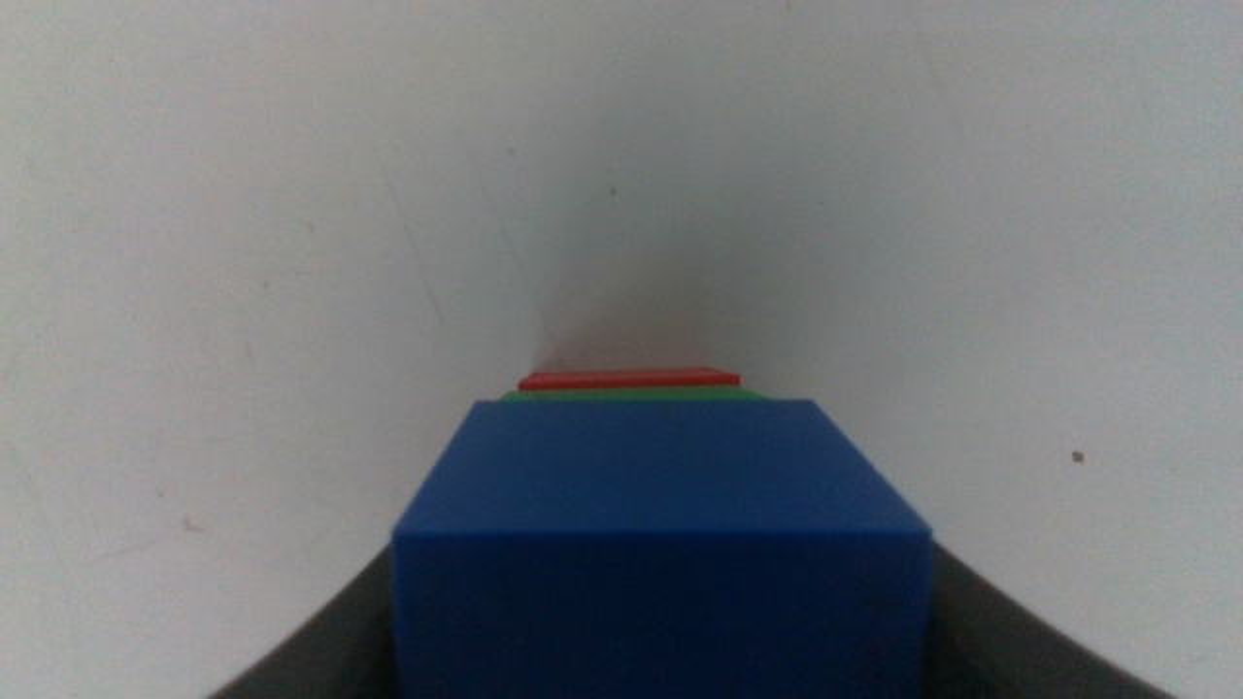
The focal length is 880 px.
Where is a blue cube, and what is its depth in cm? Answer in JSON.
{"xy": [657, 550], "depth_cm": 9.5}
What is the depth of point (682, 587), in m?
0.096
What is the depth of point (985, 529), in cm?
24.1
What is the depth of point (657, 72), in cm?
23.9
